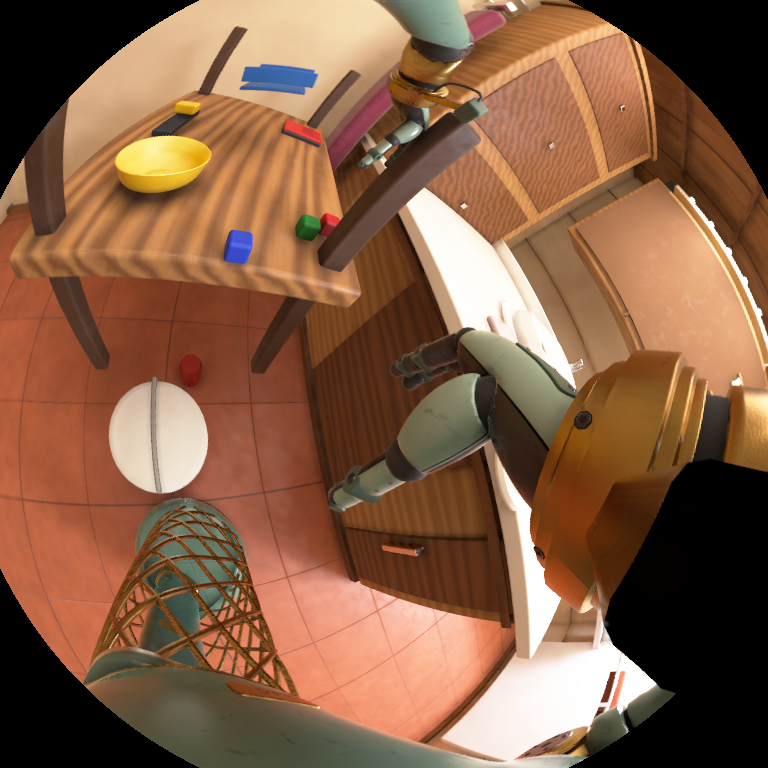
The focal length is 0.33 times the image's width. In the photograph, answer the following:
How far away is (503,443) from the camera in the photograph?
0.062 meters

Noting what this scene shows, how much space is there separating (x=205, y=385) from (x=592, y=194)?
321.8 cm

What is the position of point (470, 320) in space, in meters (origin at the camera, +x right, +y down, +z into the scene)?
(0.192, -0.141, 0.536)

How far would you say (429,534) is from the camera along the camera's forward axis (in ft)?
2.175

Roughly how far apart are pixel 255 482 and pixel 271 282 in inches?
33.85

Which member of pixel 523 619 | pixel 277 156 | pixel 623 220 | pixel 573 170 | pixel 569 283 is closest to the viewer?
pixel 523 619

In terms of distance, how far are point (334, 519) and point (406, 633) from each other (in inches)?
34.95

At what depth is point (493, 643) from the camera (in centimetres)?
129.0

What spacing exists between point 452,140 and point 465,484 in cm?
67.6

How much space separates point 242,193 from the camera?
0.309m

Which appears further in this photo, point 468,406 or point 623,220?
point 623,220

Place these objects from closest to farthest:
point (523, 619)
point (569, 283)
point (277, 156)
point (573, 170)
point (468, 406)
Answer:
1. point (468, 406)
2. point (523, 619)
3. point (277, 156)
4. point (573, 170)
5. point (569, 283)

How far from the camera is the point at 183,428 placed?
0.533 meters

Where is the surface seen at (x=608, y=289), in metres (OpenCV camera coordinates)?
(1.260, -0.530, 0.980)

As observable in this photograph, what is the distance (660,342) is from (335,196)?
1574 millimetres

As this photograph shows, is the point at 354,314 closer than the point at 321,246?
No

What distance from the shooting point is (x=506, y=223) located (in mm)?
1153

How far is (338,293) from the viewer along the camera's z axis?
39.2 centimetres

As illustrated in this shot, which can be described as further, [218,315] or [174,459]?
[218,315]

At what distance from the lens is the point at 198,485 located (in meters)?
0.733

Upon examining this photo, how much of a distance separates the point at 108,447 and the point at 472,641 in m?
2.535

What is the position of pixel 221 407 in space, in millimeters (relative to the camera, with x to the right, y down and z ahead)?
(-665, 96, 903)

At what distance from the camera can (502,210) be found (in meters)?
1.055
